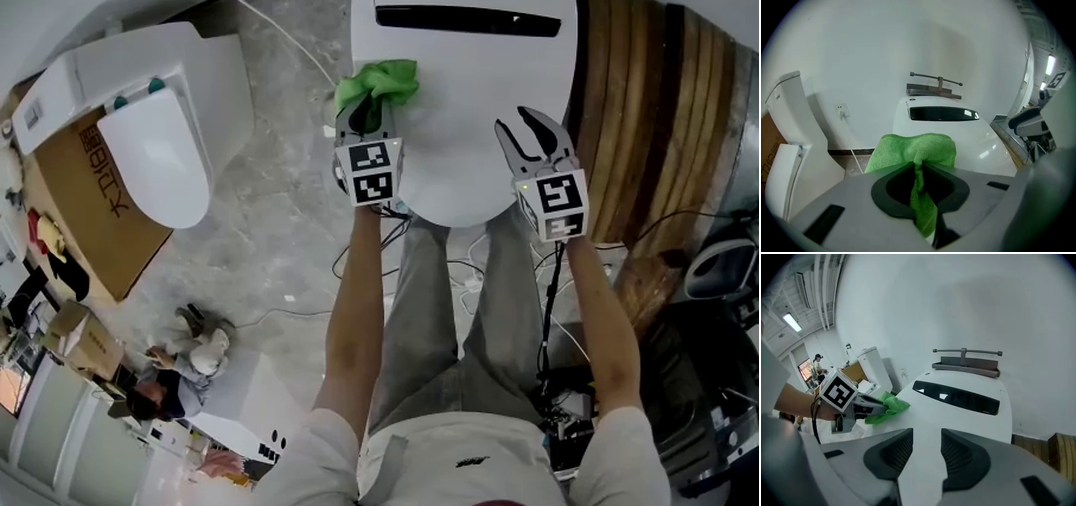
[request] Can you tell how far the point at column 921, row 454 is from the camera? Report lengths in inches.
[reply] The point at column 921, row 454 appears at a camera distance of 5.7 inches.
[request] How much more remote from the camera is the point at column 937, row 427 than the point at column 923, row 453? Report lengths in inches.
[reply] The point at column 937, row 427 is farther from the camera than the point at column 923, row 453 by 1.6 inches.
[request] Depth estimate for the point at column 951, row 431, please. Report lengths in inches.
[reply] Along the camera's viewing axis, the point at column 951, row 431 is 3.5 inches out.
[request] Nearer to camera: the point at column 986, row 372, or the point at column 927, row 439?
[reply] In the comparison between the point at column 986, row 372 and the point at column 927, row 439, the closer to the camera is the point at column 927, row 439.
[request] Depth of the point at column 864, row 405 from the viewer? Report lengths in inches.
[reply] By my estimate, the point at column 864, row 405 is 7.7 inches from the camera.
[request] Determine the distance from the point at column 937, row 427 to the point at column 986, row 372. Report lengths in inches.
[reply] Taking depth into account, the point at column 937, row 427 and the point at column 986, row 372 are 10.1 inches apart.
